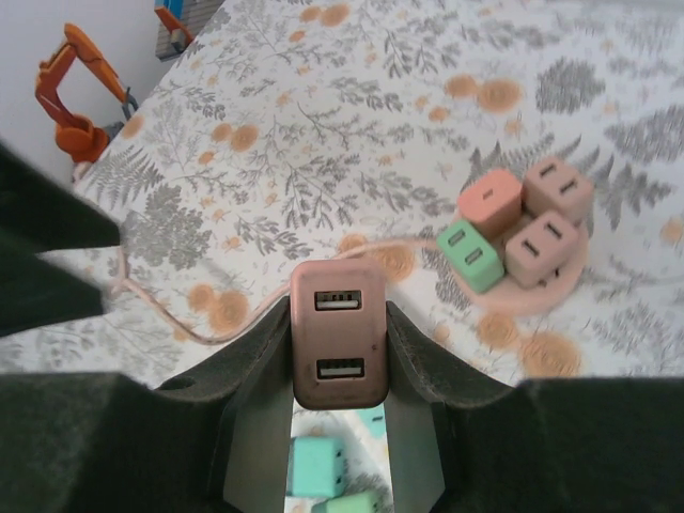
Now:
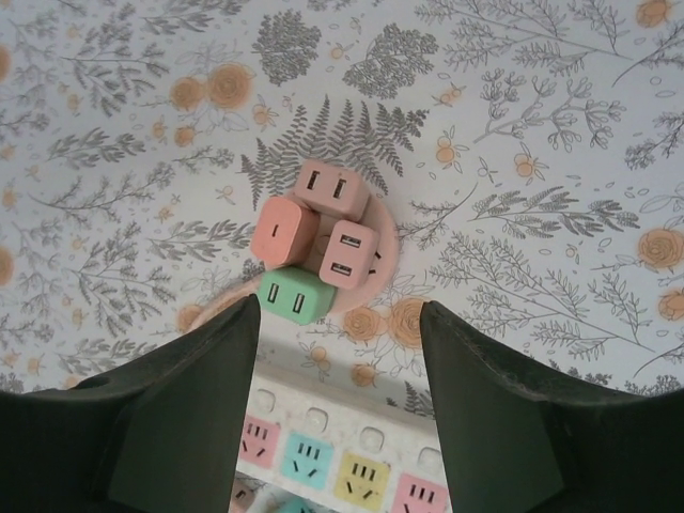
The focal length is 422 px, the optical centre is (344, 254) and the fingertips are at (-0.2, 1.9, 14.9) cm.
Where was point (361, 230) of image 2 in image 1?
[569, 228]
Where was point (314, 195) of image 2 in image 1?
[541, 182]
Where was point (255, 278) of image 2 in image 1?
[430, 239]
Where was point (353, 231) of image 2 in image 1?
[560, 224]
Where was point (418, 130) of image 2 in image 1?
[654, 201]
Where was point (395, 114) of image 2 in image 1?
[639, 179]
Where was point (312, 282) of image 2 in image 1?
[493, 249]
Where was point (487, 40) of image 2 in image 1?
out of view
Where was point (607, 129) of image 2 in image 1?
out of view
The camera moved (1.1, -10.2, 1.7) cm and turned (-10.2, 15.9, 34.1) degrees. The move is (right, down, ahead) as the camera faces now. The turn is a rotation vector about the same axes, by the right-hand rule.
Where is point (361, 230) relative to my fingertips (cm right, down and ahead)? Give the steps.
Match in image 1: (569, 228)
Lens distortion: small
Corrected for the turn = (569, 228) rotated by (10.2, -15.9, -34.1) degrees = (377, 75)
Disparity in y = 75 − 230 = -155 px
Pixels from centre = 75 − 254 = -179 px
Depth = (focal length × move down − pixels from centre × move ahead) / disparity = (422 × (-10.2) − (-179) × 1.7) / (-155) = (-4304.4 − (-304.3)) / (-155) = -4000.1 / (-155) = 25.8 cm
Right of the camera = (x − centre x) × depth / focal length = (361 − 344) × 25.8 / 422 = 1.0 cm
Down from the camera = (y − centre y) × depth / focal length = (230 − 254) × 25.8 / 422 = -1.5 cm
Offset = (right, down, depth) − fingertips = (1.0, -1.5, 25.8) − (-0.2, 1.9, 14.9) = (1.2, -3.4, 10.9) cm
Between the fingers? no
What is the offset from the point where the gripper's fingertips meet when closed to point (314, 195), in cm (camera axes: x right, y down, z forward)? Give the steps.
Match in image 1: (541, 182)
Lens distortion: small
Corrected for the turn = (541, 182) rotated by (10.2, -15.9, -34.1) degrees = (332, 47)
Disparity in y = 47 − 195 = -148 px
Pixels from centre = 47 − 254 = -207 px
Depth = (focal length × move down − pixels from centre × move ahead) / disparity = (422 × (-10.2) − (-207) × 1.7) / (-148) = (-4304.4 − (-351.9)) / (-148) = -3952.5 / (-148) = 26.7 cm
Right of the camera = (x − centre x) × depth / focal length = (314 − 344) × 26.7 / 422 = -1.9 cm
Down from the camera = (y − centre y) × depth / focal length = (195 − 254) × 26.7 / 422 = -3.7 cm
Offset = (right, down, depth) − fingertips = (-1.9, -3.7, 26.7) − (-0.2, 1.9, 14.9) = (-1.7, -5.6, 11.8) cm
Between the fingers? no
